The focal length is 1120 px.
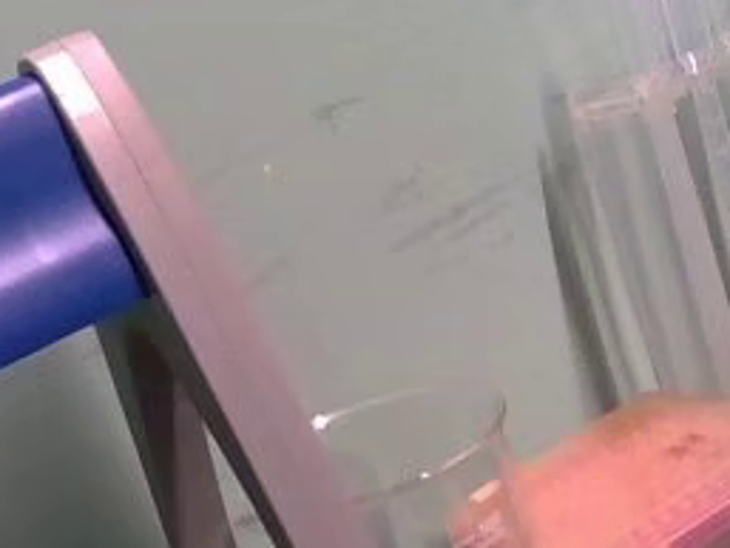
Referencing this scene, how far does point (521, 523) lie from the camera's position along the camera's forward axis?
0.39 meters

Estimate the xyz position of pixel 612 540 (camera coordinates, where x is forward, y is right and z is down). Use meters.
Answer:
(0.438, 0.091, 0.101)

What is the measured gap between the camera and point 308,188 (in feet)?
1.64

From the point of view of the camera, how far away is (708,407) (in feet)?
1.70

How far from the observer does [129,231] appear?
28.7cm

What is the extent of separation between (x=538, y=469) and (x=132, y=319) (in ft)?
0.74

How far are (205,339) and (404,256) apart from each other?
239mm

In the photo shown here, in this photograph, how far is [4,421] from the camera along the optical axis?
419mm

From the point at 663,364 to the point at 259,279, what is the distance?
0.734 feet

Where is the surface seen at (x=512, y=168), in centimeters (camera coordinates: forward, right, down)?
(56.1, 6.7, -4.9)

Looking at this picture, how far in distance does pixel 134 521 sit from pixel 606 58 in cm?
32.6

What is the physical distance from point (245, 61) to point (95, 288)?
8.72 inches

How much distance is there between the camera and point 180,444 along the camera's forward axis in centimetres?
38.7

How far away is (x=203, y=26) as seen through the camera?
0.47m

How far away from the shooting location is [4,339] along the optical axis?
0.27 m

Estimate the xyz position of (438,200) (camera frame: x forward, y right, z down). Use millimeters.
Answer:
(538, 32, -33)

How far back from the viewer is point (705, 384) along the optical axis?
0.59 m

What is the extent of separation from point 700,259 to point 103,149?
14.92 inches
